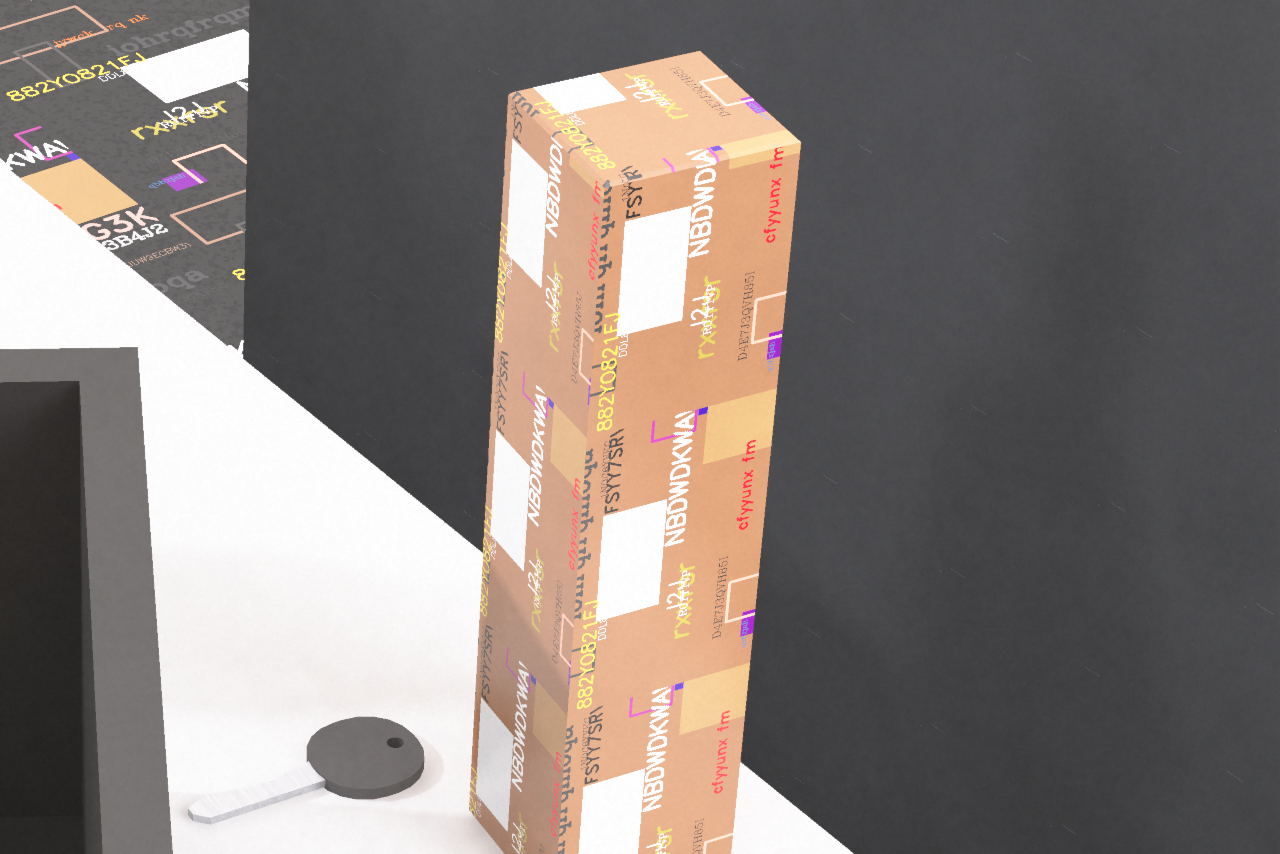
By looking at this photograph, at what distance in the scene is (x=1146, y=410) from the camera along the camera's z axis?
137.2 cm

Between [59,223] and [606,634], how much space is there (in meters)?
0.322

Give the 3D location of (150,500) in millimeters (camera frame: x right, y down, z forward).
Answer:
(-122, 18, 1112)

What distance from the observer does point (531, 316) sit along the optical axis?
3.044 feet

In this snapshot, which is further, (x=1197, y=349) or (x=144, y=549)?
(x=1197, y=349)

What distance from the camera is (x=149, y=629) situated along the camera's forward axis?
2.848 feet

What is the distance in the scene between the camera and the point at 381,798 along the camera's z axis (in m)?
1.020

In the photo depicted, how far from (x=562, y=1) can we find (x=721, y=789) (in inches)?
23.76

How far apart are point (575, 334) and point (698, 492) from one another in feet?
0.170

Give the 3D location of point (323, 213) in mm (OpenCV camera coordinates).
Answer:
(-122, -82, 1725)

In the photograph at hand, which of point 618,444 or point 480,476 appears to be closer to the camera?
point 618,444

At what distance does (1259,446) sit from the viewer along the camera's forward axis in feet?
4.382

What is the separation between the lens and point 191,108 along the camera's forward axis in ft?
8.303

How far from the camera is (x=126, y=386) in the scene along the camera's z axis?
93.8 centimetres

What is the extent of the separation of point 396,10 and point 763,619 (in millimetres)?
266

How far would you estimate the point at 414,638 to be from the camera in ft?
3.515

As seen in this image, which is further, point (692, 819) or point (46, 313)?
point (46, 313)

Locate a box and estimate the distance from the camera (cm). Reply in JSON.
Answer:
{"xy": [628, 458], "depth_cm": 92.7}
